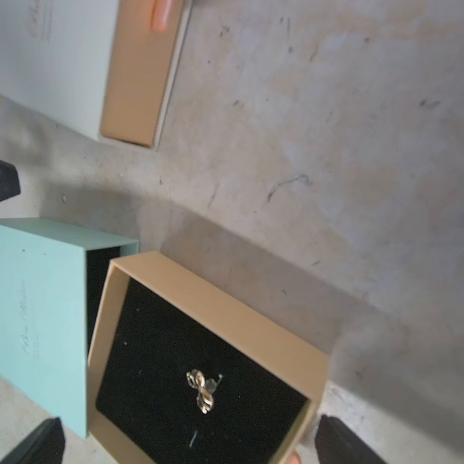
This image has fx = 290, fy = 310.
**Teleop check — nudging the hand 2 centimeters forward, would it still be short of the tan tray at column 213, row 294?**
yes

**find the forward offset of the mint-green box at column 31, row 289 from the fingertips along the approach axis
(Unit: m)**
Approx. 0.064 meters.

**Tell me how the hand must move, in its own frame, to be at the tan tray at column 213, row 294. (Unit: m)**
You'd move 0.008 meters to the right, 0.020 meters up and 0.042 meters forward.

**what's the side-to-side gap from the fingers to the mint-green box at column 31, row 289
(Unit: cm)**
Probably 8.4 centimeters to the left.

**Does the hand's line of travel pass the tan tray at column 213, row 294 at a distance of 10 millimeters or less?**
no

